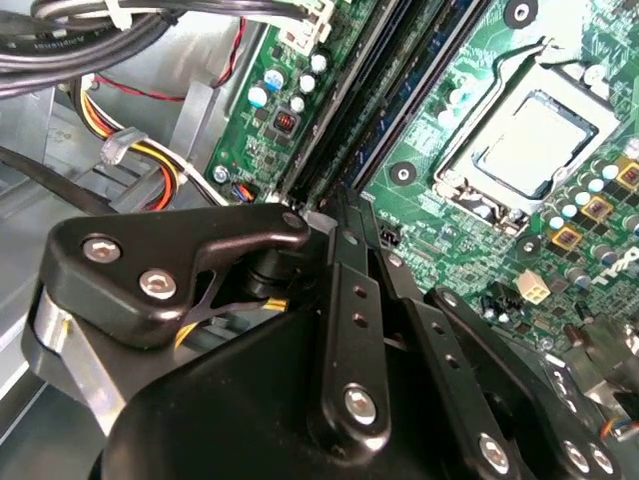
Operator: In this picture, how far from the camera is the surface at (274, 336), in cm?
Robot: 8.0 cm or so.
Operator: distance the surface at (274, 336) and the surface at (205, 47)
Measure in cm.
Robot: I get 14.5 cm.
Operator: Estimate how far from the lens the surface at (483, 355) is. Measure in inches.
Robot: 4.2 in from the camera.
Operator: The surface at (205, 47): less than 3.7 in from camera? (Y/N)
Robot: N
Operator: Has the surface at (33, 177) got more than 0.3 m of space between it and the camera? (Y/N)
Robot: N
